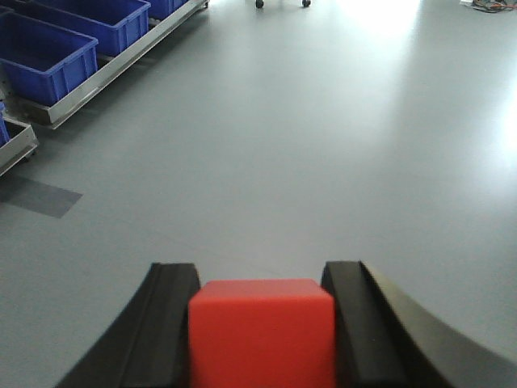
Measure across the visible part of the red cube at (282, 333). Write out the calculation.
Real span: about 3.6 cm
Opposite edges: (189, 333), (334, 333)
Span in pixels = 334 - 189 = 145 px
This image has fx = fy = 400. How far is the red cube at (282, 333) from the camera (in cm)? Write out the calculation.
Distance from the camera = focal length * real span / span in pixels = 400 * 3.6 / 145 = 9.9 cm
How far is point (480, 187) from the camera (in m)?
1.54
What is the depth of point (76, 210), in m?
1.52
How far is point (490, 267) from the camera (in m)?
1.27
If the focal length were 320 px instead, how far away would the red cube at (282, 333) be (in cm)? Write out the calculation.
Distance from the camera = focal length * real span / span in pixels = 320 * 3.6 / 145 = 7.9 cm
